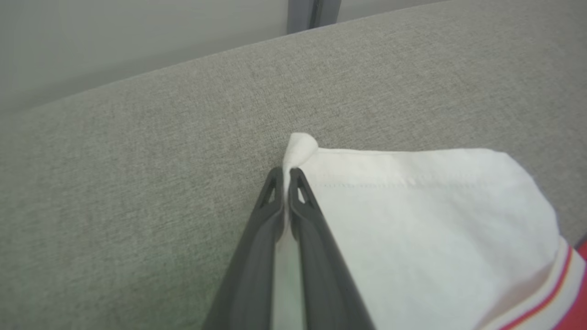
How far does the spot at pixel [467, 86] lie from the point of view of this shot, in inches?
Roughly 5.2 inches from the viewpoint.
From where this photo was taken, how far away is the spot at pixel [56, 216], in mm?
About 106 millimeters.
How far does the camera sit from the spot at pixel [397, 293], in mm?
Estimated at 92 millimeters.
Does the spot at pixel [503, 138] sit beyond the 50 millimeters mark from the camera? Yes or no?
Yes
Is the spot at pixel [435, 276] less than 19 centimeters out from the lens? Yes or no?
Yes
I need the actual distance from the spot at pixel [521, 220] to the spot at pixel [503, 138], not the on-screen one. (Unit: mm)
The distance is about 45 millimeters.
